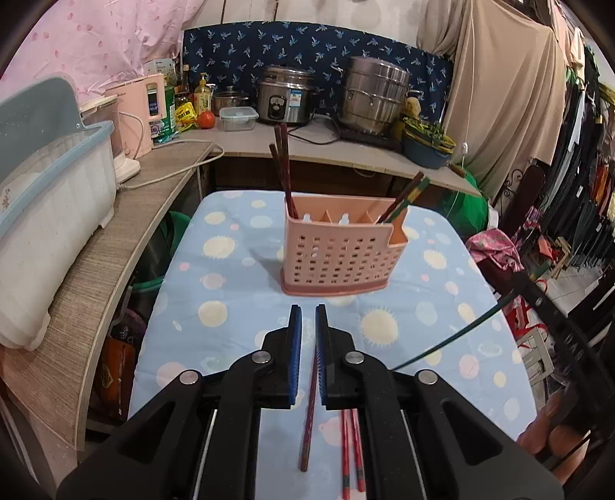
**How much extra distance from the camera does the rice cooker located at [286, 96] have compared with the pink perforated utensil holder located at [340, 250]?
A. 104.5 cm
B. 49.0 cm
C. 222.8 cm**
B. 49.0 cm

**How much extra distance from the camera does the spot at pixel [345, 61] have compared with the blue basin located at [427, 150]?
A. 31.4 cm
B. 12.2 cm
C. 7.6 cm
D. 19.5 cm**
B. 12.2 cm

**How much extra distance from the camera does the blue dotted tablecloth located at [231, 292] have compared with the spot at pixel [280, 429]?
A. 91.5 cm
B. 13.5 cm
C. 48.3 cm
D. 25.5 cm**
B. 13.5 cm

**How much extra distance from the camera does the wooden counter located at [127, 231] have compared with the dark red chopstick located at [309, 415]?
A. 4.6 cm
B. 8.7 cm**
B. 8.7 cm

**How much extra distance from the camera does the spot at pixel [287, 114] have compared with the spot at pixel [294, 279]?
A. 27.3 cm
B. 50.6 cm**
B. 50.6 cm

**How much extra distance from the camera does the spot at pixel [296, 200] have compared with the spot at pixel [296, 450]?
A. 11.6 cm
B. 5.5 cm
C. 2.6 cm
D. 24.4 cm**
A. 11.6 cm

**depth of the spot at pixel [459, 322]
A. 16.9 cm
B. 36.0 cm
C. 162.7 cm
D. 76.5 cm**
B. 36.0 cm

